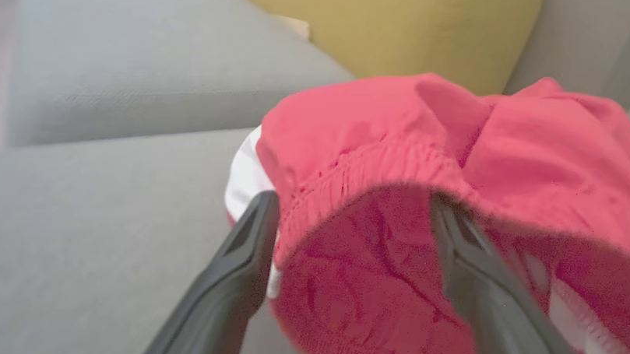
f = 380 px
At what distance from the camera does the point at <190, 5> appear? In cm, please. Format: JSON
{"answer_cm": 84.3}
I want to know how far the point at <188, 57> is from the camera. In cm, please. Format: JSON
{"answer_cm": 61.7}
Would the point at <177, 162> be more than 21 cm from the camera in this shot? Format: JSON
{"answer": true}
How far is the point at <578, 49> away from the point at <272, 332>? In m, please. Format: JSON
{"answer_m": 0.834}
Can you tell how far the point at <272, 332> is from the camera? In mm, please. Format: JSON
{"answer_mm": 214}
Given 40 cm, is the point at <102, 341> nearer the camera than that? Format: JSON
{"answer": true}
